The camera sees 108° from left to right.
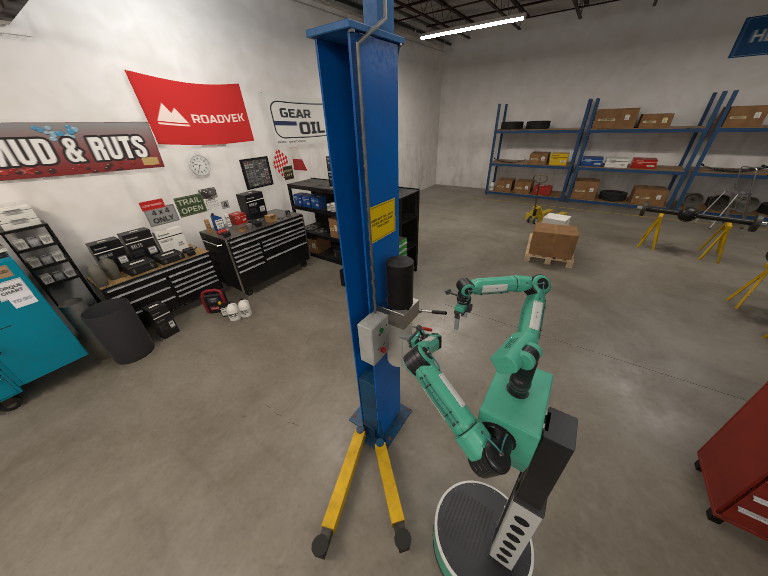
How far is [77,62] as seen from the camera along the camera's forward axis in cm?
320.4

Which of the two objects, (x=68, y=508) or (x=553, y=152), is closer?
(x=68, y=508)

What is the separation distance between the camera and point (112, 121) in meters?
3.56

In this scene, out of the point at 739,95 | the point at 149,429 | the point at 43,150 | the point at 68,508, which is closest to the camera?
the point at 68,508

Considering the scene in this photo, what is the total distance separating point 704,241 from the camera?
5856 mm

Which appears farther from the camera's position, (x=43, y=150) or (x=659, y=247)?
(x=659, y=247)

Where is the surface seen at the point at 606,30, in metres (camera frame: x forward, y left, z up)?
(7.287, -5.820, 6.736)

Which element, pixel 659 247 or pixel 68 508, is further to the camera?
pixel 659 247

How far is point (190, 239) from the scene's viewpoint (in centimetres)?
465.6

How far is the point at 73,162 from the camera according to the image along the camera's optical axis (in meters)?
3.36

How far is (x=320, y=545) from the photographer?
1759 mm

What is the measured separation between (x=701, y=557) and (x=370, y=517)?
2125mm

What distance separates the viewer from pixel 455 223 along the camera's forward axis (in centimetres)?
737.9

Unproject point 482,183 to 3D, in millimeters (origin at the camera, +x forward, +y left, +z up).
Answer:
(10688, -3779, 4010)

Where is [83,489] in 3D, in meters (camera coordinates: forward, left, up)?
(2.226, 2.401, -1.610)

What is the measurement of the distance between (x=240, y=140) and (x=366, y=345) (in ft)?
16.18

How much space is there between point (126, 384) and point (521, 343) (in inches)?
161.12

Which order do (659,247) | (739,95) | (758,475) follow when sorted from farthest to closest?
(739,95), (659,247), (758,475)

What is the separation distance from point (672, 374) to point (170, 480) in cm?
491.4

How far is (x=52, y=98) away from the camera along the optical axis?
3128 millimetres

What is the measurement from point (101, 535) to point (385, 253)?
9.247 feet

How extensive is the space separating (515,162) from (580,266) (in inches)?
213.59

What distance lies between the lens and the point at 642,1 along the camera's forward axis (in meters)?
6.77
